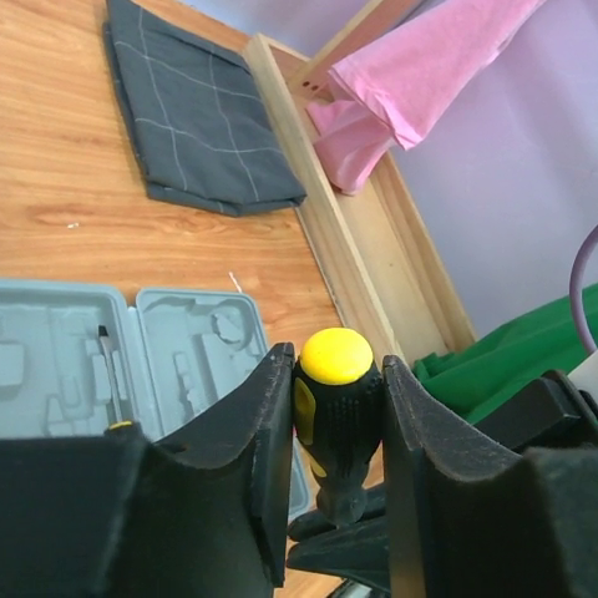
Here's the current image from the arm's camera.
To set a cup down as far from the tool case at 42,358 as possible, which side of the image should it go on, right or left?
right

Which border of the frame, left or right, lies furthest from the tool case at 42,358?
right

